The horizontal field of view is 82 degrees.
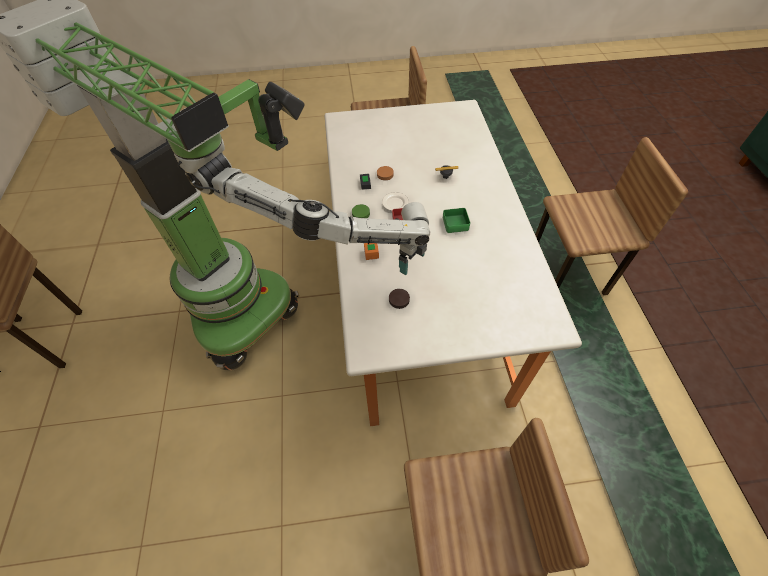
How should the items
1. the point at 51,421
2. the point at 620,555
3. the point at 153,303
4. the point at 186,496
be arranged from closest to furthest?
the point at 620,555 < the point at 186,496 < the point at 51,421 < the point at 153,303

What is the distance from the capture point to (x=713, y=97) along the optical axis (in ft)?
12.22

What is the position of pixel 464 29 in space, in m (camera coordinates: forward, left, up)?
(4.039, -0.733, 2.354)

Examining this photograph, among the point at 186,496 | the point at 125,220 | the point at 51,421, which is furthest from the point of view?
the point at 125,220

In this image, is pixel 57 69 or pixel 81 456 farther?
pixel 81 456

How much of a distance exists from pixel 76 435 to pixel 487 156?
8.012 feet

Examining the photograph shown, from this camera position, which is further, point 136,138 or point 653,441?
point 653,441

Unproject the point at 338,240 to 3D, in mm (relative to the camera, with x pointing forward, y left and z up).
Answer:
(1276, 131, 137)

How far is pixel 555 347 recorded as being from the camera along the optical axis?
1.58 meters

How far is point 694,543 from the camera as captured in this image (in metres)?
1.86

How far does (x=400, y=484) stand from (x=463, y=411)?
46.8 centimetres

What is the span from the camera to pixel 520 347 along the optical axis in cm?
157.5

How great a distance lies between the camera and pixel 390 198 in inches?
79.16

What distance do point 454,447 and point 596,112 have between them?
301.2 centimetres

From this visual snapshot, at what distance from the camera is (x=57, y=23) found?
53.96 inches

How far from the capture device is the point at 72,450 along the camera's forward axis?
213.9 centimetres

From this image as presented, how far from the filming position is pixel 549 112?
3638 millimetres

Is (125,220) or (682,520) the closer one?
(682,520)

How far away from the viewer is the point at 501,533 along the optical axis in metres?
1.49

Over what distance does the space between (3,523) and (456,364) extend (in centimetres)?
220.2

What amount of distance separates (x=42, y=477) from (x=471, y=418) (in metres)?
2.05

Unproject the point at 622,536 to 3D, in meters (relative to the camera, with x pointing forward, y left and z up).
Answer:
(1.896, -1.020, -1.062)

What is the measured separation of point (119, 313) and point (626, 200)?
289.3 centimetres
